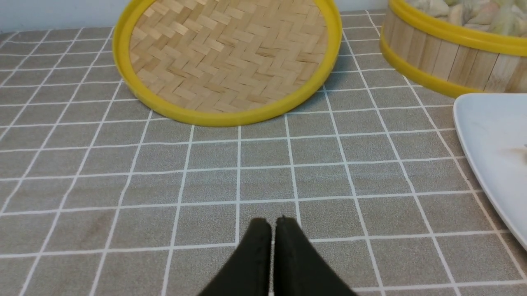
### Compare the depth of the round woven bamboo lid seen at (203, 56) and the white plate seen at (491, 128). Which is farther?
The more distant is the round woven bamboo lid.

